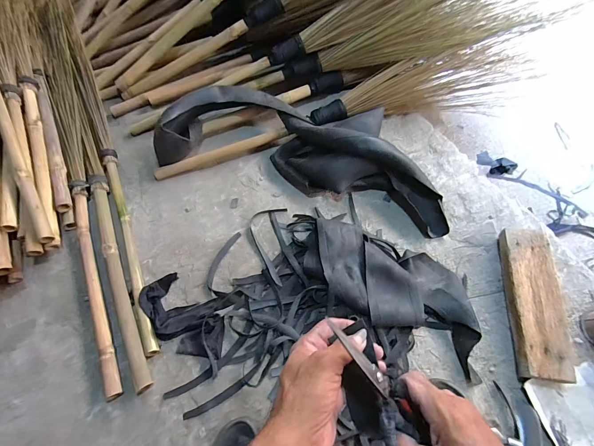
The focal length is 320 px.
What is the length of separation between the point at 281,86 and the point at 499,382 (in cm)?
96.1

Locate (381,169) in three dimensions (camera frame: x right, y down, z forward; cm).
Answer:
(21.6, -13.6, 81.1)

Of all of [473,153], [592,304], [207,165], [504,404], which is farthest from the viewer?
[473,153]

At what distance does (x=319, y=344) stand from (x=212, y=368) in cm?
40.0

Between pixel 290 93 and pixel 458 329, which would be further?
pixel 290 93

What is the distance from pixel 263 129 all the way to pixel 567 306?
0.914m

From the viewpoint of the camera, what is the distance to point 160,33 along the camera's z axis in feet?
3.362

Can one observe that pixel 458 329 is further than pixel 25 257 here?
No

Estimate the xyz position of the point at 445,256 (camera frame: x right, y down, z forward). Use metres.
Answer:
(0.360, 0.083, 0.771)

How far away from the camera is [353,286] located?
658mm

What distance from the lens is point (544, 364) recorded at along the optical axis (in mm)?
605

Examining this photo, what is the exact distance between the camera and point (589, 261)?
3.458 ft

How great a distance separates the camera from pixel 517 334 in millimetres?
657

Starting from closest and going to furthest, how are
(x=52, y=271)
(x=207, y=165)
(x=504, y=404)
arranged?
1. (x=504, y=404)
2. (x=52, y=271)
3. (x=207, y=165)

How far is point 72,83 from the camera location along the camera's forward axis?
3.352 feet

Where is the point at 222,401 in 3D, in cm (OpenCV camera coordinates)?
(-14.6, 35.1, 62.4)

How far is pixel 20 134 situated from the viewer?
0.868m

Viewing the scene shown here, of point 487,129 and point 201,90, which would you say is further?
point 487,129

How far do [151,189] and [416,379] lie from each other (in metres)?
0.820

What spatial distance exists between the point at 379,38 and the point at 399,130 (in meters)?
0.275

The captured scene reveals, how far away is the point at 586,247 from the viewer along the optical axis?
110.1cm

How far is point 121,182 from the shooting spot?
0.893m

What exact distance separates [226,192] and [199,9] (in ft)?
1.960
